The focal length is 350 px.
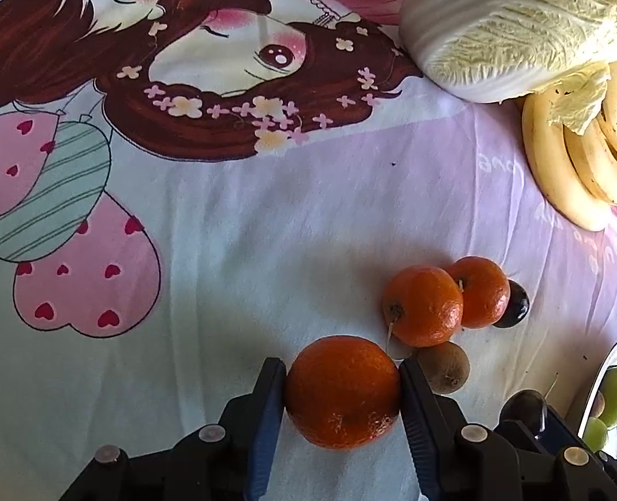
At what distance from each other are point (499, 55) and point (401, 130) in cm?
8.1

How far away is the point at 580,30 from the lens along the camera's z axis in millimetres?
118

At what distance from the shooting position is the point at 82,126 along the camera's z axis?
13.7 cm

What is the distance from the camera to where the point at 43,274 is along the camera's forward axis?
11.5 cm

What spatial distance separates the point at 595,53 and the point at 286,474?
10.70 inches

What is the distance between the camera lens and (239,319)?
0.454 feet

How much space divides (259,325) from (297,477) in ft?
0.22

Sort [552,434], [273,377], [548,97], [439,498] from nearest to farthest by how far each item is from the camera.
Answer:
[439,498] < [273,377] < [552,434] < [548,97]

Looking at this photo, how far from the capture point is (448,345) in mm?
150

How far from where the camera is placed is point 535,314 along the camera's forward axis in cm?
19.5

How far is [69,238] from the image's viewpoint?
4.84 inches

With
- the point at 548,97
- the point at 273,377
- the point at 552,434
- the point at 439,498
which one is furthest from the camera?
the point at 548,97

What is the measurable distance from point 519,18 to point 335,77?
0.378 ft

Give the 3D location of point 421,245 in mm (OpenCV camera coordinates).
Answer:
(59, -3, 178)

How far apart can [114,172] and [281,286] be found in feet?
0.30

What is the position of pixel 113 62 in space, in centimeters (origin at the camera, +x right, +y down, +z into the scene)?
(-10.8, -10.4, 15.1)

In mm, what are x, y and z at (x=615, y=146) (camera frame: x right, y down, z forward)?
(247, -93, 197)

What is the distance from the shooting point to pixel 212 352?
0.429 ft

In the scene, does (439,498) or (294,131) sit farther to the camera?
(294,131)

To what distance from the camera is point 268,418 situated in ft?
0.29

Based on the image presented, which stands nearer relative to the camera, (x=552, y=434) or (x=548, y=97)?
(x=552, y=434)

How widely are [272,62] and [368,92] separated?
0.06 meters

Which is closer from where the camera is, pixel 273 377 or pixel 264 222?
pixel 273 377
